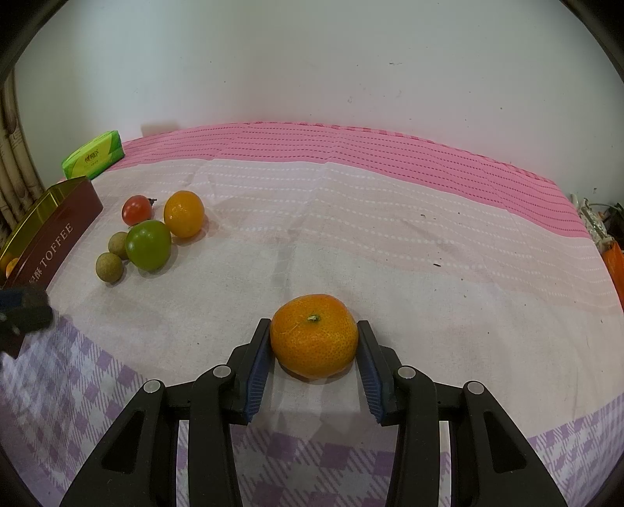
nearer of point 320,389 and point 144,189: Point 320,389.
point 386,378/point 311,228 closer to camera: Point 386,378.
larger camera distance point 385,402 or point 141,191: Point 141,191.
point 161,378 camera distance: 10 centimeters.
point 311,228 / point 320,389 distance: 12 centimeters.
